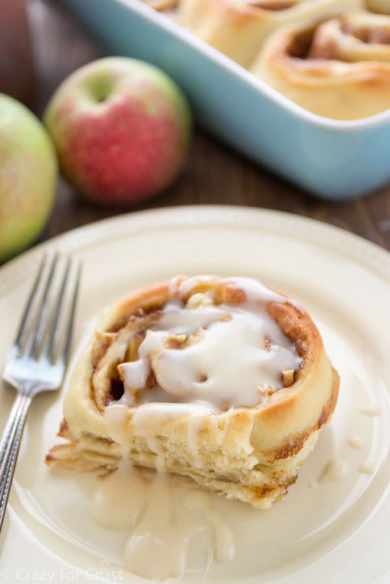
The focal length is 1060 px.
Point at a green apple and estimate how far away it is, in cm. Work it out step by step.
Pixel: (119, 130)
Opposite edges: (94, 62), (145, 198)
Size in the image = sqrt((145 - 94)^2 + (198 - 62)^2) = 145 px
Physical size ≈ 6.5 cm
Distance from the camera = focal length * physical size / size in the image = 1060 * 6.5 / 145 = 47.5 cm
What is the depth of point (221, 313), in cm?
36.7
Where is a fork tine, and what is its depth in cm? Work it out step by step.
Pixel: (42, 312)
Opposite edges: (32, 356), (55, 254)
Size in the image = sqrt((55 - 32)^2 + (356 - 254)^2) = 105 px
Physical size ≈ 4.0 cm
Distance from the camera = focal length * physical size / size in the image = 1060 * 4.0 / 105 = 40.4 cm
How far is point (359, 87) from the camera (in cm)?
43.9
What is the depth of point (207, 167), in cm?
51.0
